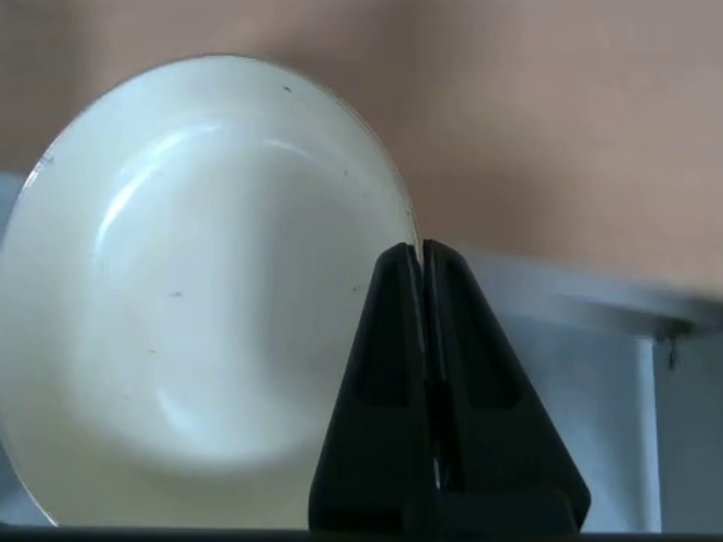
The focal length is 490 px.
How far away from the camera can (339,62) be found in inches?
10.45

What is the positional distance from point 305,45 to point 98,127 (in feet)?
0.475

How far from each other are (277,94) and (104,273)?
90mm

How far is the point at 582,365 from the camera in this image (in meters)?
0.863

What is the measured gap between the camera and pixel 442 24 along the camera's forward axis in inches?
9.90

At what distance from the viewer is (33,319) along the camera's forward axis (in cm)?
16.9

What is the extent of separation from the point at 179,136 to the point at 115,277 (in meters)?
0.055

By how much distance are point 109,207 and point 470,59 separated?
175 millimetres

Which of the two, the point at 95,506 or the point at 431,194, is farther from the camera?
the point at 431,194

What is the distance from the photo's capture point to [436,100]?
0.792ft

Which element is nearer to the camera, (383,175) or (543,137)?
(383,175)

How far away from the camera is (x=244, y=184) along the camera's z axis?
168mm

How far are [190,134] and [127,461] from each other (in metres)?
0.109

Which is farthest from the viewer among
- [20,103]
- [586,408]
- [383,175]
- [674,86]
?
[586,408]

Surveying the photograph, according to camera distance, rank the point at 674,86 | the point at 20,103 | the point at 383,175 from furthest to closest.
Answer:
1. the point at 20,103
2. the point at 674,86
3. the point at 383,175

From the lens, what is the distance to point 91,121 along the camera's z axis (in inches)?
6.52

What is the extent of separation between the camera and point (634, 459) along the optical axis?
824 mm

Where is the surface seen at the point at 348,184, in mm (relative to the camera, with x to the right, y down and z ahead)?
(-4, -27, 154)

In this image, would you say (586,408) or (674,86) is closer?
(674,86)

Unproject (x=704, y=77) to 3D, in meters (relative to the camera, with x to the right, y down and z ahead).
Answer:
(0.146, -0.083, 0.205)

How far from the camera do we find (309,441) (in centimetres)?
15.6

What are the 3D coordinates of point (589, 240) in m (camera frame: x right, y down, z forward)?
(0.095, -0.013, 0.202)

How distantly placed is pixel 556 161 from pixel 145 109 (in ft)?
0.539
